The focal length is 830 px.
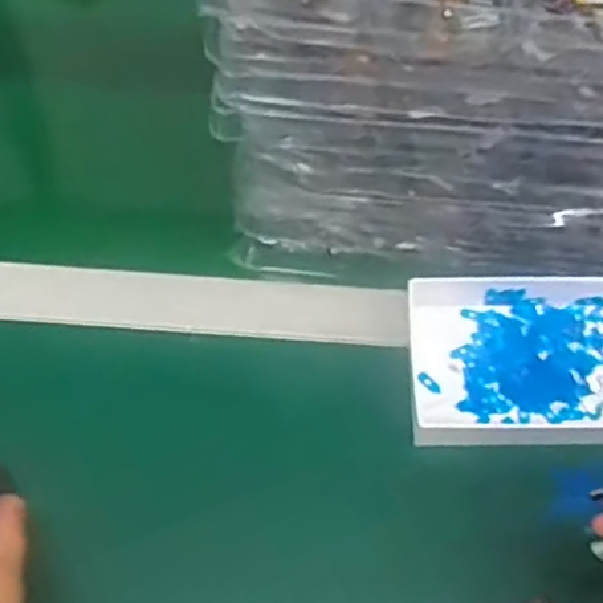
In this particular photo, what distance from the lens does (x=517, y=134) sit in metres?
0.450

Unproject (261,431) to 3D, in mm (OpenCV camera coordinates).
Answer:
(-24, 79, 497)

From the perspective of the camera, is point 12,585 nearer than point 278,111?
Yes

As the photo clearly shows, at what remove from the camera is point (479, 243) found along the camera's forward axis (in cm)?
51.9

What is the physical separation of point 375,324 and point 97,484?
0.196 m

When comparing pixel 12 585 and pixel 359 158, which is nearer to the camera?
pixel 12 585

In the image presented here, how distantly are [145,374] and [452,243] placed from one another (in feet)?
0.675

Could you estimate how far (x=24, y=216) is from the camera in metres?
0.983

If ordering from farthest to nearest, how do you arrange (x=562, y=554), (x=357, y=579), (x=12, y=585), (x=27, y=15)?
(x=27, y=15)
(x=357, y=579)
(x=562, y=554)
(x=12, y=585)

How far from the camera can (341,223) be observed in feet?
1.735

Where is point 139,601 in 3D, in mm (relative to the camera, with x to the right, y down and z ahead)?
(-100, 184, 497)

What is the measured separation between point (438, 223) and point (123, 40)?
53.0 centimetres

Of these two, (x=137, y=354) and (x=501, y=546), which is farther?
(x=137, y=354)

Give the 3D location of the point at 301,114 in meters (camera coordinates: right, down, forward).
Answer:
(0.001, -0.095, 0.447)

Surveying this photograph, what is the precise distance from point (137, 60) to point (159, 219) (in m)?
0.169

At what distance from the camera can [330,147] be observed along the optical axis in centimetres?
47.6

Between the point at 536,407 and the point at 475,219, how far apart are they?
0.120 metres

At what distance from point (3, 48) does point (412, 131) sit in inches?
23.99

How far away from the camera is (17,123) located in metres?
0.949

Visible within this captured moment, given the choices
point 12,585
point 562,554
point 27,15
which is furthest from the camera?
point 27,15

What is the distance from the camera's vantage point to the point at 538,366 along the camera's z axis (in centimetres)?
48.5

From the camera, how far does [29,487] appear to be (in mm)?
501

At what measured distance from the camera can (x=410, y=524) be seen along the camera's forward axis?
46.6 cm
